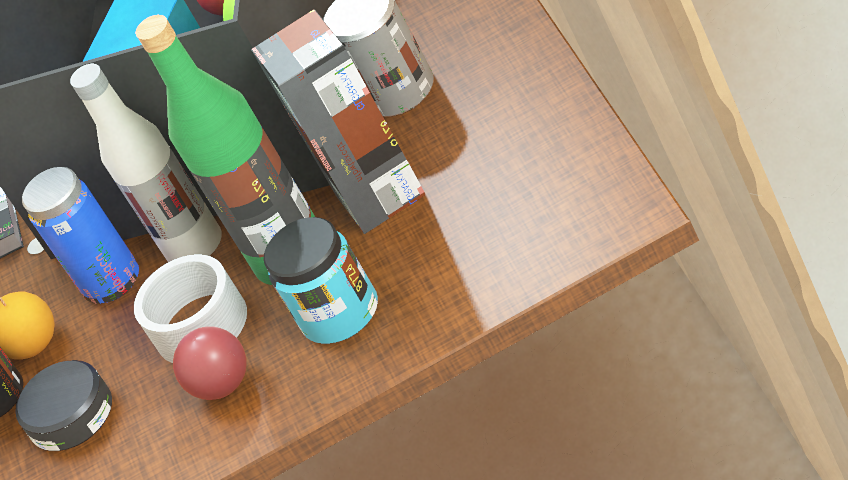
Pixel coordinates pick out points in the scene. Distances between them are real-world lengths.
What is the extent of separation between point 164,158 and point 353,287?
238 millimetres

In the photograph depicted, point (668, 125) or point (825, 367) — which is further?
point (668, 125)

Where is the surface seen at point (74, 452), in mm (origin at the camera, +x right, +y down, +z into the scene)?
(-318, 193, 2567)

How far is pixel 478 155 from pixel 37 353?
45.6cm

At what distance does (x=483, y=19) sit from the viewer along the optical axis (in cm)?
276.4

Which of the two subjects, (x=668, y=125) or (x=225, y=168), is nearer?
(x=225, y=168)

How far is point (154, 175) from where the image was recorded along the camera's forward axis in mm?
2604

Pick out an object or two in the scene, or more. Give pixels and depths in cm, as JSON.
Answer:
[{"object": "bottle", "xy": [147, 171], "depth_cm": 259.8}, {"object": "can", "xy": [382, 52], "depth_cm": 265.7}]

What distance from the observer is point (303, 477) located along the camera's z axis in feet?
11.86

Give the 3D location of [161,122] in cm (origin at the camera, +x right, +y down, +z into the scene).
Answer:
(-24.5, -11.0, 263.1)

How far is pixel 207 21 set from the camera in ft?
9.61

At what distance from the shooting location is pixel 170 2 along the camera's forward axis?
2818 mm

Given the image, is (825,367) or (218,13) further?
(218,13)

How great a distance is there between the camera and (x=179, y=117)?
8.150 feet

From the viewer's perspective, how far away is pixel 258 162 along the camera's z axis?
8.275 feet

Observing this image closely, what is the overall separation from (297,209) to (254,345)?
130 mm

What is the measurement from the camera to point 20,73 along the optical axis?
2795 millimetres

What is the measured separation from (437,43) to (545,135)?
0.20 m
